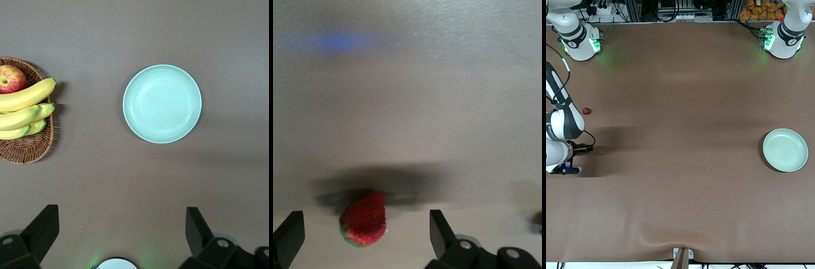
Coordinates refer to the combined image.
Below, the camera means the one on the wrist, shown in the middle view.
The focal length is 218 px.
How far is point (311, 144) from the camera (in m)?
0.14
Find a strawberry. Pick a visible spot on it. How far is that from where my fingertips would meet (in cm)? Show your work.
Where the fingertips would meet: pixel (367, 214), depth ≈ 16.4 cm
Strawberry: pixel (364, 219), depth ≈ 14.5 cm
Forward = object depth - fingertip depth = 14.5 - 16.4 = -1.9 cm
Right of the fingertips ≈ -0.1 cm
Down from the fingertips ≈ -0.3 cm
Total distance = √(forward² + right² + down²) = √((-1.9)² + (-0.1)² + (-0.3)²) = 1.9 cm
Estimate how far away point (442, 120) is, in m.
0.13
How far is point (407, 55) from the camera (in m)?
0.12
